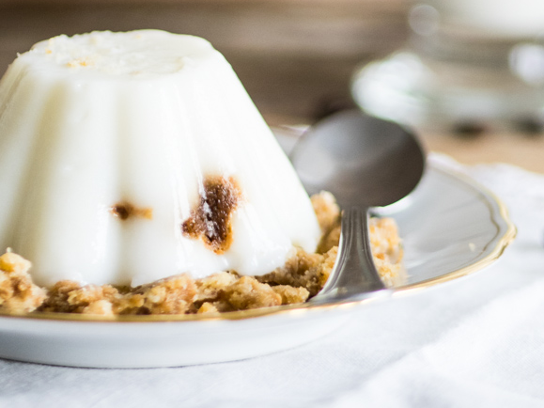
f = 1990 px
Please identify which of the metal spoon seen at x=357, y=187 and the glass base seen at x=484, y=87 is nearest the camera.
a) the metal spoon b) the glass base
a
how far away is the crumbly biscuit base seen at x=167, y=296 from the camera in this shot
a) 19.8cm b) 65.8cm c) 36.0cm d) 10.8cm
c
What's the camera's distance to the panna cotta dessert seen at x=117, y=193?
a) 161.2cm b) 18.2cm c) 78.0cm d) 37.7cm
d
